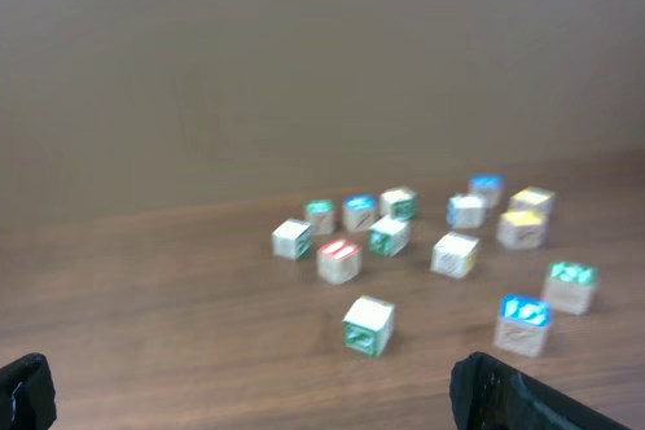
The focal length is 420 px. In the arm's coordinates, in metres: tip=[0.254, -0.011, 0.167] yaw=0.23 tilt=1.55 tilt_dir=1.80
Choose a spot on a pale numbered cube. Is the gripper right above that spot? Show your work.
Pale numbered cube: pixel (522, 329)
Going straight down, the gripper lands: below the picture
Gap right in the picture ≈ 0.186 m
Gap up in the picture ≈ 0.176 m
Picture right, in the arm's axes = (cos(yaw), sin(yaw)) = (cos(0.23), sin(0.23)) = (0.974, 0.228)
Picture up, in the arm's axes = (-sin(yaw), cos(yaw)) = (-0.228, 0.974)
Move = gap right × picture right + gap up × picture up = 0.186 × (0.974, 0.228) + 0.176 × (-0.228, 0.974) = (0.141, 0.214) m
New position = tip + move = (0.254, -0.011) + (0.141, 0.214) = (0.395, 0.203) m
Length of the move = √(0.141² + 0.214²) = 0.256 m
Lined up (within 0.02 m)? 0.256 ≥ 0.02, so no
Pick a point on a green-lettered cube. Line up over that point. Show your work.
Green-lettered cube: pixel (390, 231)
Going straight down, the gripper lands: below the picture
Gap right in the picture ≈ 0.127 m
Gap up in the picture ≈ 0.332 m
Picture right, in the arm's axes = (cos(yaw), sin(yaw)) = (cos(0.23), sin(0.23)) = (0.974, 0.228)
Picture up, in the arm's axes = (-sin(yaw), cos(yaw)) = (-0.228, 0.974)
Move = gap right × picture right + gap up × picture up = 0.127 × (0.974, 0.228) + 0.332 × (-0.228, 0.974) = (0.048, 0.352) m
New position = tip + move = (0.254, -0.011) + (0.048, 0.352) = (0.302, 0.341) m
Length of the move = √(0.048² + 0.352²) = 0.355 m
Lined up before moving (within 0.02 m)? 0.355 ≥ 0.02, so no
